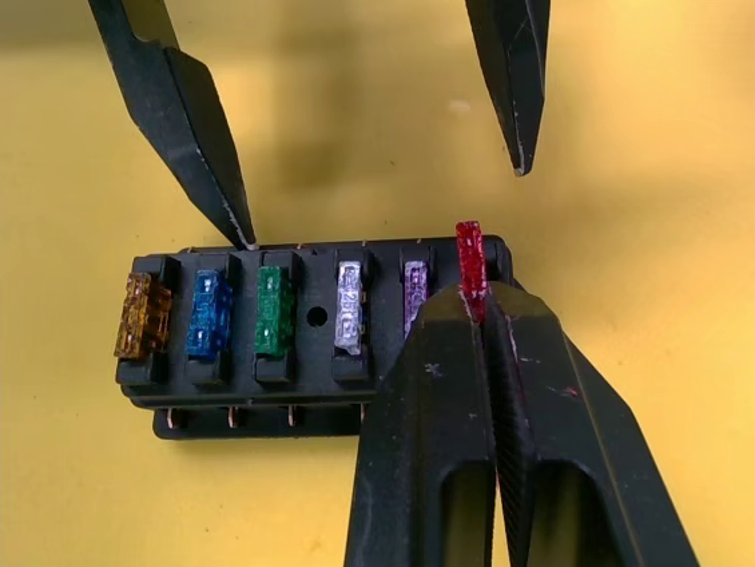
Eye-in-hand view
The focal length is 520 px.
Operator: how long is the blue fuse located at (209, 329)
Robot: 0.8 in
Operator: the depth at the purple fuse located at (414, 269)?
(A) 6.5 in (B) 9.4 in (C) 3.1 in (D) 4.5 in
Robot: (D)
